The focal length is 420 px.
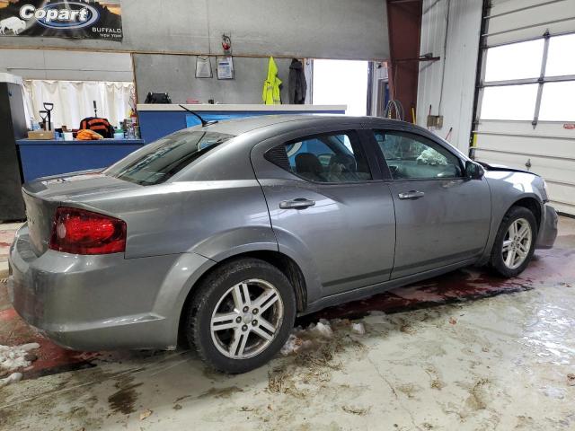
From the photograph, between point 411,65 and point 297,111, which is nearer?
point 297,111

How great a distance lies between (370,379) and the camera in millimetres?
2244

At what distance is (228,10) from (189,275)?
8.21 meters

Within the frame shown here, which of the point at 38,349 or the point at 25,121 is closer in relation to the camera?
the point at 38,349

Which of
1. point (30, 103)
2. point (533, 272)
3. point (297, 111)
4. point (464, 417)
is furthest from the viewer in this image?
point (30, 103)

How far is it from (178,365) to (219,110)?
544 centimetres

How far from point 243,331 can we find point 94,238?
890 millimetres

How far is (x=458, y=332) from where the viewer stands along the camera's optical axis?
273 cm

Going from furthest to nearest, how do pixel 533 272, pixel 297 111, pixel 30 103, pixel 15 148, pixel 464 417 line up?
pixel 30 103
pixel 297 111
pixel 15 148
pixel 533 272
pixel 464 417

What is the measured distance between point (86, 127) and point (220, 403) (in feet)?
19.2

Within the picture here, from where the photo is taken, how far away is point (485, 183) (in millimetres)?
3209

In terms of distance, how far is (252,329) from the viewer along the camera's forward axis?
2.24 m

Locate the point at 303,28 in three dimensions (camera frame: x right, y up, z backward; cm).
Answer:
(35, 415, -923)

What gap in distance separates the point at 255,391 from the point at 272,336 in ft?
1.01

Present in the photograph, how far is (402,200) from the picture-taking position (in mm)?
2697

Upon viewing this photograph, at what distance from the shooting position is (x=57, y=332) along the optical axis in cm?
183

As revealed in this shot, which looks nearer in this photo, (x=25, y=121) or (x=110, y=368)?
(x=110, y=368)

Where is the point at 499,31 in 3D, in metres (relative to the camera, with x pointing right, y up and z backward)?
(3.90, 3.39, -7.68)

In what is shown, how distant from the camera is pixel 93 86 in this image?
10.0 metres

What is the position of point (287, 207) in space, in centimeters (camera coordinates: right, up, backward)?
(0, 4, -225)

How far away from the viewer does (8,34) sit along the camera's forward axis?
762 cm

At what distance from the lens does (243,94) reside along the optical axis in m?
9.08

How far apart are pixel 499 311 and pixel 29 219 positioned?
122 inches
